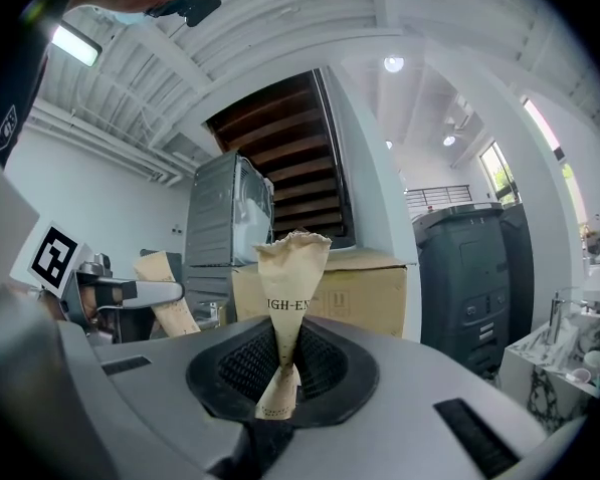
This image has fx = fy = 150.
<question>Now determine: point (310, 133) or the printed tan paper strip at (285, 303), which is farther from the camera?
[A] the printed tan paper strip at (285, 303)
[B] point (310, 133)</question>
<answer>B</answer>
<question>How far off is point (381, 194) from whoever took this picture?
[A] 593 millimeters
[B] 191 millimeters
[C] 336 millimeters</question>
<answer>A</answer>
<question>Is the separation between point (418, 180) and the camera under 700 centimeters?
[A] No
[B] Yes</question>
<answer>B</answer>
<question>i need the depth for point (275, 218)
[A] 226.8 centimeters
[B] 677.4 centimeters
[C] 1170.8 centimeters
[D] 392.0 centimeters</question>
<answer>A</answer>
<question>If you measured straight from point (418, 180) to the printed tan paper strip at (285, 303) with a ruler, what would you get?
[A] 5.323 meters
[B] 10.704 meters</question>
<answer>A</answer>
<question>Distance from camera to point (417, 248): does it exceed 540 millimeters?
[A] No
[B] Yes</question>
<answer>B</answer>
